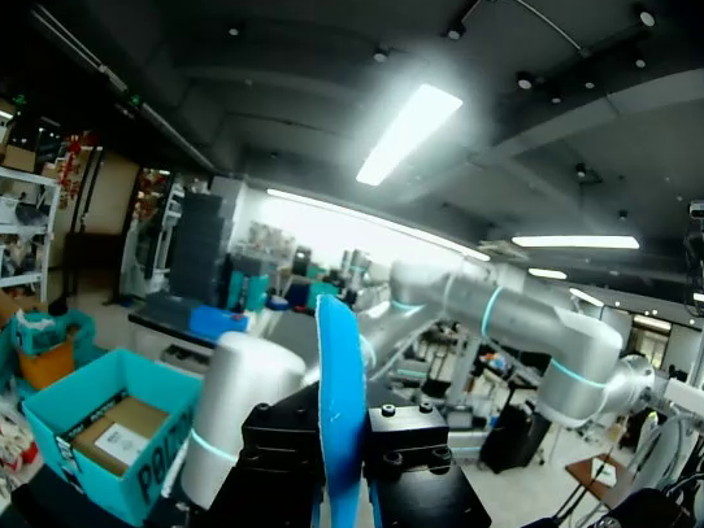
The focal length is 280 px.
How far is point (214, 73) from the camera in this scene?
1.965 meters

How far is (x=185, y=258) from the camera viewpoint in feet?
5.244

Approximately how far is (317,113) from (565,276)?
19.092 ft

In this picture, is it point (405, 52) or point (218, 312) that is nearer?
point (218, 312)

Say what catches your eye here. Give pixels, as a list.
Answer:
- insole (340, 445)

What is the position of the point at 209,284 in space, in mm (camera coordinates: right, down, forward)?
(-931, 125, 1628)

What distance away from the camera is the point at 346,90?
6.969 ft

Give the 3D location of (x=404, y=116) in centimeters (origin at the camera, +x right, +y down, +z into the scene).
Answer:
(39.6, -111.1, 181.9)

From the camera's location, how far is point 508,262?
201.11 inches

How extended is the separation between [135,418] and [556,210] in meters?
4.413

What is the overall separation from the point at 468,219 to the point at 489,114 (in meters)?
3.248

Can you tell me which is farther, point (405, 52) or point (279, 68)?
point (279, 68)

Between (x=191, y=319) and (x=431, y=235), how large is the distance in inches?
184.24

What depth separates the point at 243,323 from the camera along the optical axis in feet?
4.571

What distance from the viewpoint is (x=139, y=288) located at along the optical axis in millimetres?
3351

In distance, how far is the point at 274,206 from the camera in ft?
16.327

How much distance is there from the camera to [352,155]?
11.954ft
